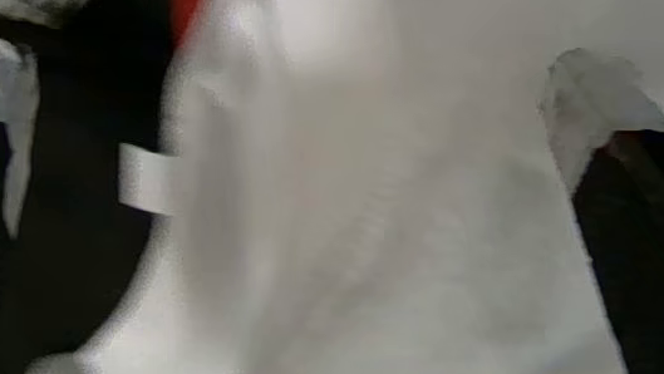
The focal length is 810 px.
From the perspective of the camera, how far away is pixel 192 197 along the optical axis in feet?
0.600

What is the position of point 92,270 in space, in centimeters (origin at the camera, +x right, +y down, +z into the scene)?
(-6.8, 2.3, 22.7)

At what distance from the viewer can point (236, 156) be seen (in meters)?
0.170

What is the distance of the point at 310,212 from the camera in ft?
0.521

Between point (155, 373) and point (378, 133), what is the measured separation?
0.099m

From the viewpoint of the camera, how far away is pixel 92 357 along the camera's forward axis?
0.227 m

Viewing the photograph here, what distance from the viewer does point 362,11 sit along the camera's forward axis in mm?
147

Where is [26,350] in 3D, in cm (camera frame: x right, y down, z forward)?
(-9.0, 4.8, 23.7)

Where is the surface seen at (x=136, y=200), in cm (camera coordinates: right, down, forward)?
(-5.1, 0.3, 20.6)

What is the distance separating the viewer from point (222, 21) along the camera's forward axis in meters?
0.169

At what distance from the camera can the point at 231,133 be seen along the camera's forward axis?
0.170 metres

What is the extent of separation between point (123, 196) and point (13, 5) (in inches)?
3.05

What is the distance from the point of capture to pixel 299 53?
155 millimetres

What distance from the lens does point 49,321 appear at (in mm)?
232
